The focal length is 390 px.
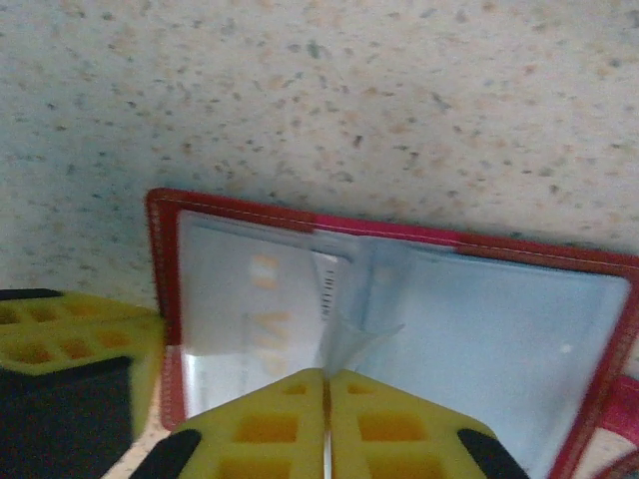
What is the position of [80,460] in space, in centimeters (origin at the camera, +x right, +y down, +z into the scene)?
(-6.7, 6.1, 10.8)

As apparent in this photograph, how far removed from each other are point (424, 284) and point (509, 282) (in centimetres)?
2.5

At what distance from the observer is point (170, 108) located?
0.418 feet

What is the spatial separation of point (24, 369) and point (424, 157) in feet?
0.399

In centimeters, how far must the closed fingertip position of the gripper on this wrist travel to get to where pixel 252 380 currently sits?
5.9

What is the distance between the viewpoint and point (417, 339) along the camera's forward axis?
12.8 cm

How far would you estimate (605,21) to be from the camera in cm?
10.1

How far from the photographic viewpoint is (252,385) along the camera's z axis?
0.471 feet

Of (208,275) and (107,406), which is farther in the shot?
(208,275)

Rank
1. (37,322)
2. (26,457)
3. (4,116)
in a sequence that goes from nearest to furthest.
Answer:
(26,457), (37,322), (4,116)

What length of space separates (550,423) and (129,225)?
16.1cm

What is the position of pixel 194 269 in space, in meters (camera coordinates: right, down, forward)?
(-0.044, 0.009, 0.137)

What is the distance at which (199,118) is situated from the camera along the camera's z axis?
127 mm

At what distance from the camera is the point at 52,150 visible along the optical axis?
139 millimetres

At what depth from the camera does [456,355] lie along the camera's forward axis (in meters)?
0.126

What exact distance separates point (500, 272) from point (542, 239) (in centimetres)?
1.7

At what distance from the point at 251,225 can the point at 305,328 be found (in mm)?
40

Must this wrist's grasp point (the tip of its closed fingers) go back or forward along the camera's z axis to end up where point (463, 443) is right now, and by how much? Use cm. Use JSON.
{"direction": "back", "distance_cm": 3.4}

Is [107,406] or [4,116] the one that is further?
[4,116]

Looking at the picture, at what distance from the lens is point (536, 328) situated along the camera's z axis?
0.394 feet

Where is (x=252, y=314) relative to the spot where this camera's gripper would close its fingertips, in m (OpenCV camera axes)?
(-0.025, -0.010, 0.043)

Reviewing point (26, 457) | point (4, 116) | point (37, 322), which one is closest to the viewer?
point (26, 457)

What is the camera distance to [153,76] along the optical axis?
125mm

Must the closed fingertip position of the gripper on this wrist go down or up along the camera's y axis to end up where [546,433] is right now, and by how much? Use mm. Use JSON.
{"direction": "down", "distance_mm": 29}

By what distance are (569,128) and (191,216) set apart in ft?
0.392

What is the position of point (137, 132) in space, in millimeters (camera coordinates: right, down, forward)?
(-62, -38, 132)

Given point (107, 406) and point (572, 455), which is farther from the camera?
point (572, 455)
